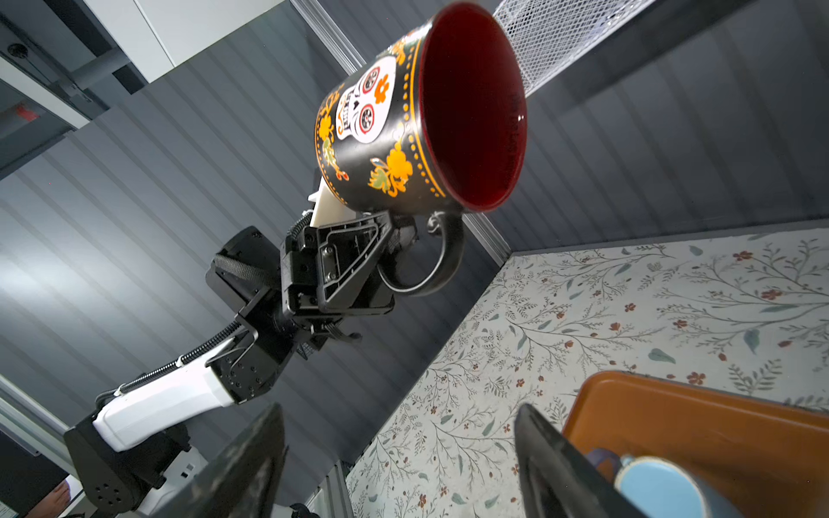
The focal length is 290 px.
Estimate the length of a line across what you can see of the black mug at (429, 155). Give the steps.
Actual size ≈ 13.4 cm
Opposite edges: (353, 209), (522, 91)
Apparent size = √((522 − 353)² + (209 − 91)²) = 206 px
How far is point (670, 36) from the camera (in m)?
0.367
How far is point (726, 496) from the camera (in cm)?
26.1
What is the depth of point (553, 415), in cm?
43.2
